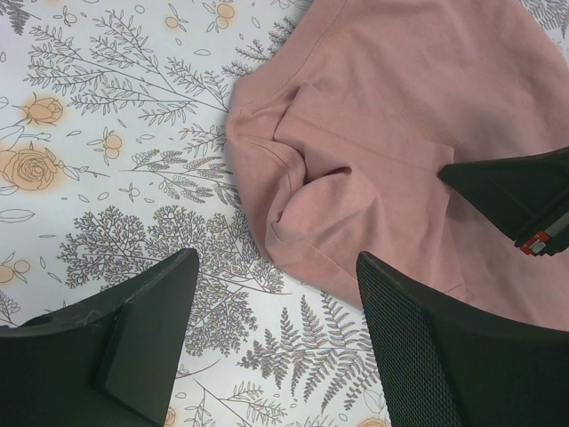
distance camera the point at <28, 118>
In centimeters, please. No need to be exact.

22cm

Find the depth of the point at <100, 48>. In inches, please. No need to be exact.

9in

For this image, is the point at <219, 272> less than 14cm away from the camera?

no

